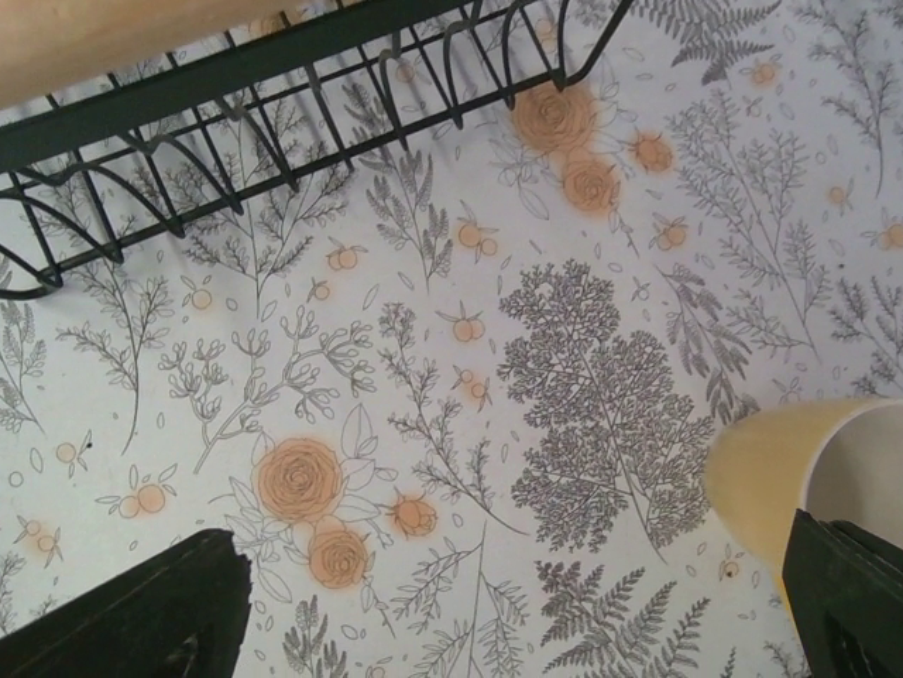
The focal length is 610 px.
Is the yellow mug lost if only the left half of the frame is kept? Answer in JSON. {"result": "yes"}
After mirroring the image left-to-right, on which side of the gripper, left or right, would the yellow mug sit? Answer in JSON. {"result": "left"}
